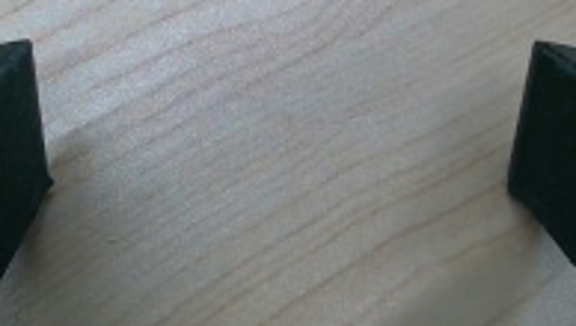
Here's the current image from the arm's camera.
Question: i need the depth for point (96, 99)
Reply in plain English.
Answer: Relative to the camera, point (96, 99) sits at a depth of 0.107m.

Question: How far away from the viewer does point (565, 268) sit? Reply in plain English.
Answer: Relative to the camera, point (565, 268) sits at a depth of 0.105m.

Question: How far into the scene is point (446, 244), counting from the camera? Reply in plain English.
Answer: From where the picture was taken, point (446, 244) is about 0.105m away.

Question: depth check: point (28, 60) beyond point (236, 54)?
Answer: no

